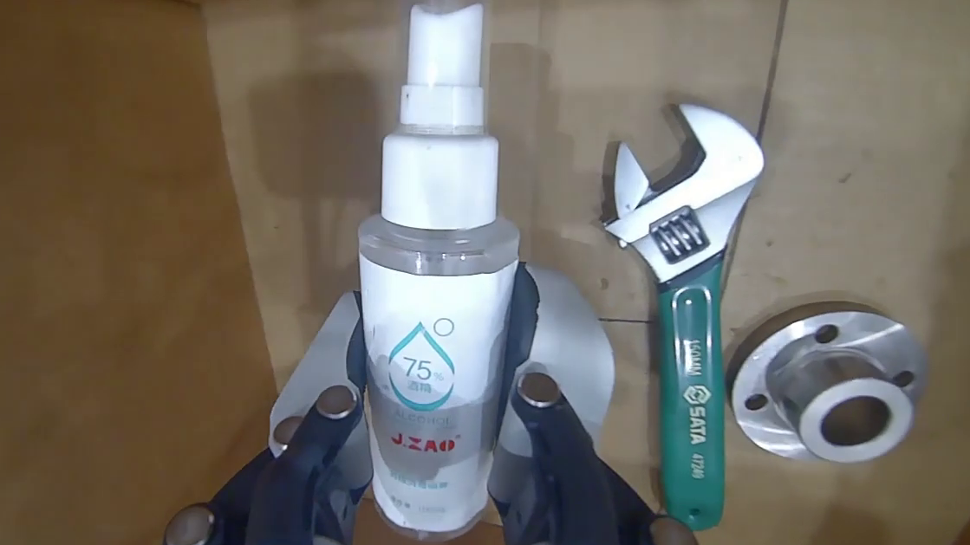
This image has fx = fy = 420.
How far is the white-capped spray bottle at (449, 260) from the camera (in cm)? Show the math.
Real size ≈ 3.8 cm
Edges: (360, 260), (517, 260)
Apparent size = 517 - 360 = 157 px
Distance from the camera = focal length · real size / apparent size = 420 · 3.8 / 157 = 10.2 cm
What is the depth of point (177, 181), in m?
0.138
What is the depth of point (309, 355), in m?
0.104
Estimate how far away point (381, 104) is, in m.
0.141
